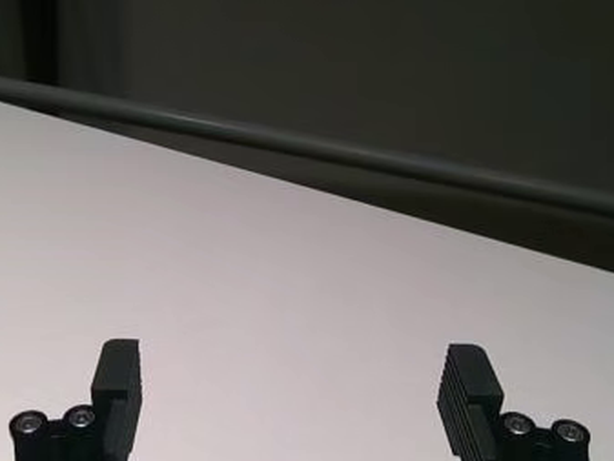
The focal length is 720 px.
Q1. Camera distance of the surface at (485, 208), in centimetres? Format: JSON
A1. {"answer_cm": 86.6}

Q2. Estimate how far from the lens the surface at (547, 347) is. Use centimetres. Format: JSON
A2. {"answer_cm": 34.0}

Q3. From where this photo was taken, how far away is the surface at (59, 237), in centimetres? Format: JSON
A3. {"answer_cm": 35.4}

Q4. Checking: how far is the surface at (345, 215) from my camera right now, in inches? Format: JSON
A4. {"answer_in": 16.1}

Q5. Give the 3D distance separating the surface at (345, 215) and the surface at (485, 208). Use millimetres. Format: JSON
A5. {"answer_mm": 495}

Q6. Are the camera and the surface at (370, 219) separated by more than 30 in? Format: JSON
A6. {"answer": false}

